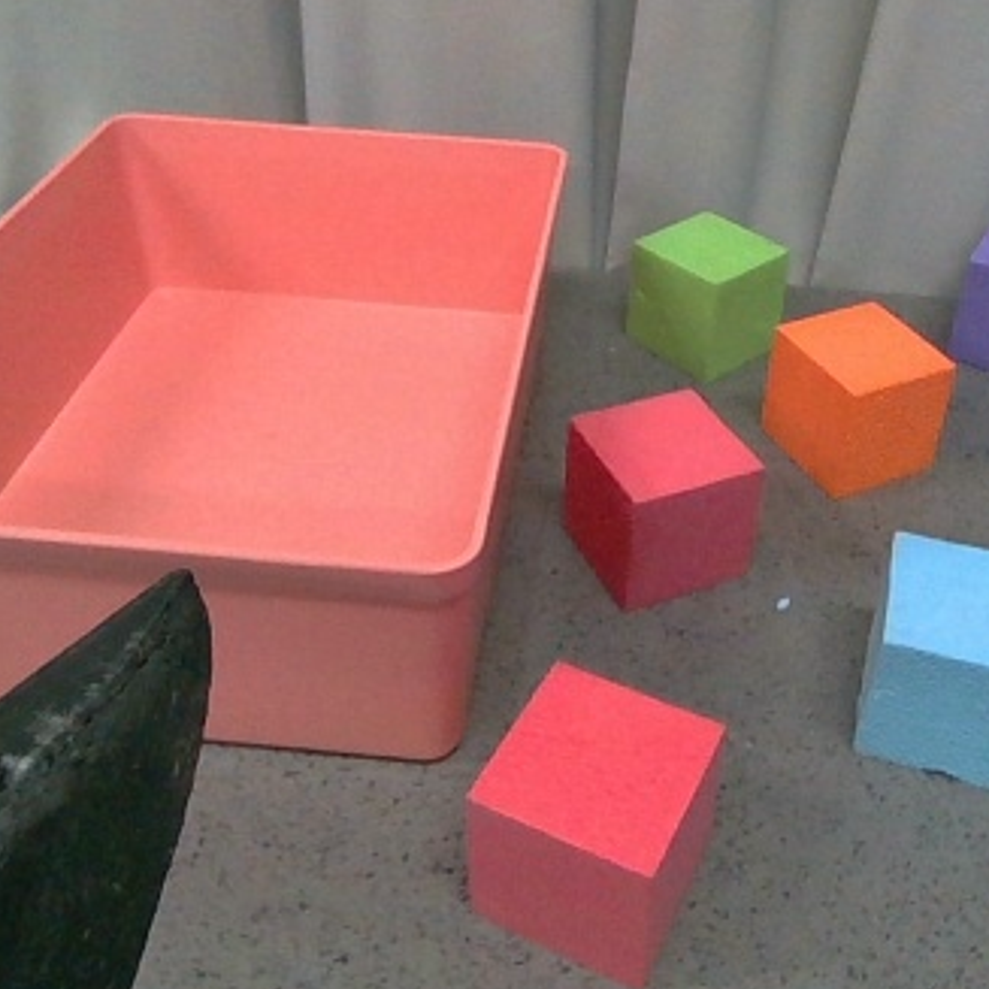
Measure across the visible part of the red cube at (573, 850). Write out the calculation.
Actual span ≈ 8.0 cm
Edges: (534, 942), (642, 695)
Span in the image = √((642 - 534)² + (942 - 695)²) = 270 px
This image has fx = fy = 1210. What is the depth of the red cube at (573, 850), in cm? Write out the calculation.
Distance = focal length · actual span / span in the image = 1210 · 8.0 / 270 = 35.9 cm
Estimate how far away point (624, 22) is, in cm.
67.6
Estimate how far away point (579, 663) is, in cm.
46.7
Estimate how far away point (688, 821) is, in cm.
35.3
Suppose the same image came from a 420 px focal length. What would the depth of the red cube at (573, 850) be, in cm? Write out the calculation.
Distance = focal length · actual span / span in the image = 420 · 8.0 / 270 = 12.4 cm
